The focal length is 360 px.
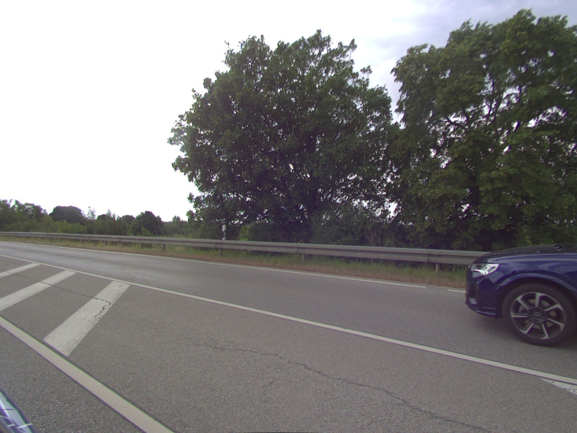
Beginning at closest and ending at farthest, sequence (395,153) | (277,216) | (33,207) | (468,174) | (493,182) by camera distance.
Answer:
(493,182), (468,174), (395,153), (277,216), (33,207)

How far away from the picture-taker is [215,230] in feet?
54.4

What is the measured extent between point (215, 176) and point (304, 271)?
861cm

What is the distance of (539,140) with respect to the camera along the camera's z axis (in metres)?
10.5

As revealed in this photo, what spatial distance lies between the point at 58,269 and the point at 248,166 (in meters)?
7.88

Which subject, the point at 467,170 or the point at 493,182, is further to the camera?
the point at 467,170

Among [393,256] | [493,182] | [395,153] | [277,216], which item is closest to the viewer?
[393,256]

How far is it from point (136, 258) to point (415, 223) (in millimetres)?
11166

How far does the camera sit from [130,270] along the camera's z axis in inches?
430

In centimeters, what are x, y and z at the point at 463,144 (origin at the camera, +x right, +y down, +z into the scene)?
(562, -225, 1170)

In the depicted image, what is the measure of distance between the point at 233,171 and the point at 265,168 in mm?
2439

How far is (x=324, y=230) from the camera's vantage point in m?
13.3

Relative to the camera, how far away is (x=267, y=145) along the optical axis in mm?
14829

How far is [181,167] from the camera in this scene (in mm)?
16526

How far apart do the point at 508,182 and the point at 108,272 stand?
11.9m

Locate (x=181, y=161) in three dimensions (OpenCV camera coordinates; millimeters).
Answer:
(-4882, -2429, 16286)

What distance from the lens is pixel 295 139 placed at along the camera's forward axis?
13777mm

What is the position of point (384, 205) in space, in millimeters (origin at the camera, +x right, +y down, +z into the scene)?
(4650, -534, 17466)

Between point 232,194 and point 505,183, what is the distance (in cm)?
1057

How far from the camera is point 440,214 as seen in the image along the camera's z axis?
11.7 m

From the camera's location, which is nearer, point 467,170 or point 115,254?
point 467,170

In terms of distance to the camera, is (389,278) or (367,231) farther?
(367,231)

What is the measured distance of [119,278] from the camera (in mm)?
9325
